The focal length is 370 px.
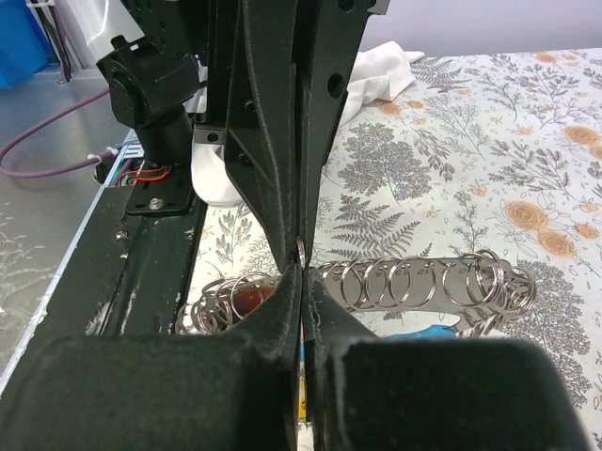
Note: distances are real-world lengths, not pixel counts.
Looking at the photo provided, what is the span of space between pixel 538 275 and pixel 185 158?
389mm

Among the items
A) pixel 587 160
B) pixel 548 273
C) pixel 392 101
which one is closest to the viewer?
pixel 548 273

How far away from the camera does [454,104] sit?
20.43 inches

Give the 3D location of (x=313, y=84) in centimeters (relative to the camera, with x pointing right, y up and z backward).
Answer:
(0.4, 6.2, -15.5)

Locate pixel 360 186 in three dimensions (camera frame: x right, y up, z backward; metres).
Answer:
(0.063, 0.049, -0.415)

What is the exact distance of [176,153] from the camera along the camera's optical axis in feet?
1.41

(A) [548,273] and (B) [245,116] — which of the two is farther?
(A) [548,273]

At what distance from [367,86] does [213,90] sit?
0.38 m

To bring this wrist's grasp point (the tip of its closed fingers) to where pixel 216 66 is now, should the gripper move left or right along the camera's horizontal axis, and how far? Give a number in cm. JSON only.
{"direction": "left", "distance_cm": 4.2}

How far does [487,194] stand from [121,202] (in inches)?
15.93

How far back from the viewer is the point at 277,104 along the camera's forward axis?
153 millimetres

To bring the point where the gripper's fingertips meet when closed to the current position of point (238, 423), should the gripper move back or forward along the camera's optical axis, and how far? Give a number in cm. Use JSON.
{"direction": "back", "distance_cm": 11.7}

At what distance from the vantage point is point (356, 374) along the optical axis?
0.03 meters

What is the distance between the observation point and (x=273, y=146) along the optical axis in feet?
0.50

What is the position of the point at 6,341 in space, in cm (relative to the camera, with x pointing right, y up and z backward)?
(-25.0, -9.4, -30.6)

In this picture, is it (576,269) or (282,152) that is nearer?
(282,152)

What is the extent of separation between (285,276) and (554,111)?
537mm

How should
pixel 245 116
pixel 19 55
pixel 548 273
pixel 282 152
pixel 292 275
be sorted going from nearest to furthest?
pixel 292 275
pixel 282 152
pixel 245 116
pixel 548 273
pixel 19 55

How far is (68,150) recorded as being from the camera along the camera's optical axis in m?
0.49

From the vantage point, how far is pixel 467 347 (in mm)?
34

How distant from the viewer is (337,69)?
6.19 inches

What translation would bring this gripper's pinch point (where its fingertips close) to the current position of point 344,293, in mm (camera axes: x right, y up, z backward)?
(18, -9, -10)

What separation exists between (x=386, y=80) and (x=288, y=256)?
0.46 meters

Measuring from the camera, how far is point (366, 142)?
470mm

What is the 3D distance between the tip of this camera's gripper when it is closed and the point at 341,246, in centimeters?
21.3

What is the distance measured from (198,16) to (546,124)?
45.2 cm

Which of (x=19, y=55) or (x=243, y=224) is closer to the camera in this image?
(x=243, y=224)
